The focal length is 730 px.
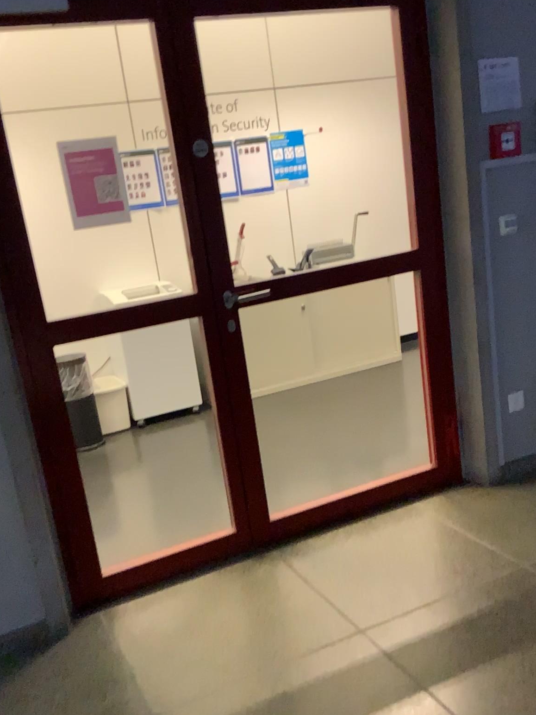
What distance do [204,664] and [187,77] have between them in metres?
2.01

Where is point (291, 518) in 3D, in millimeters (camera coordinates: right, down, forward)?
(98, 677, 3067)

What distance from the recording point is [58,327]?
8.53 feet

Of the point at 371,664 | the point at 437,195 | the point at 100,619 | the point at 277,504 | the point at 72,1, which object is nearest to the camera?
the point at 371,664

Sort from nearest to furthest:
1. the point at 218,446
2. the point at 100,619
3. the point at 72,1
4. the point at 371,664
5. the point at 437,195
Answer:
the point at 371,664 → the point at 72,1 → the point at 100,619 → the point at 218,446 → the point at 437,195

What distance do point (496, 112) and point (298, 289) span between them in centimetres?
110

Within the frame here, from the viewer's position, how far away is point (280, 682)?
220 cm

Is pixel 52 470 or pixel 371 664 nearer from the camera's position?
pixel 371 664

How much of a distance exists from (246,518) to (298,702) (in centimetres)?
96

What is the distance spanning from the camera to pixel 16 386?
8.05 feet

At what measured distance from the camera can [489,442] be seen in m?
3.37

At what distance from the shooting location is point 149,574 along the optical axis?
2.86m

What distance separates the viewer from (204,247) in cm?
278

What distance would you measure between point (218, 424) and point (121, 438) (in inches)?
85.5

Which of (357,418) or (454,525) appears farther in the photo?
(357,418)

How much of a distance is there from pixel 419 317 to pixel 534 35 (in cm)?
126

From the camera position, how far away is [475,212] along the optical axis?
312cm

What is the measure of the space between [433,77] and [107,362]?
2806 millimetres

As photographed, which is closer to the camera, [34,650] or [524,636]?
[524,636]

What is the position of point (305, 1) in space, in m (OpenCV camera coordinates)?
(0.14, -1.31, 2.74)

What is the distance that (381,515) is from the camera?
10.6ft

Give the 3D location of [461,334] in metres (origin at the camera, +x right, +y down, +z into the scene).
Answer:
(0.84, -0.10, 3.22)

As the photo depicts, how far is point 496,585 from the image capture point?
8.39 feet
